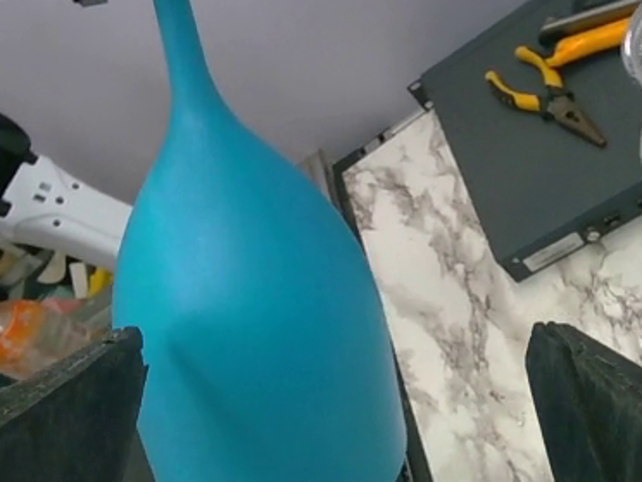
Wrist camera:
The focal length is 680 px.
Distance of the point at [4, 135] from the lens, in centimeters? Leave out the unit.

51.4

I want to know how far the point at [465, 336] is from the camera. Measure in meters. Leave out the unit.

0.597

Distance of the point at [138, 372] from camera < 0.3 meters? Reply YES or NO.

YES.

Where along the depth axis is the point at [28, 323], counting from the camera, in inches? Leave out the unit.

32.8

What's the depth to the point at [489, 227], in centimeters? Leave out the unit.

58.6

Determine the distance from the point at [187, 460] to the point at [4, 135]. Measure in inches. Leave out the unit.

16.3

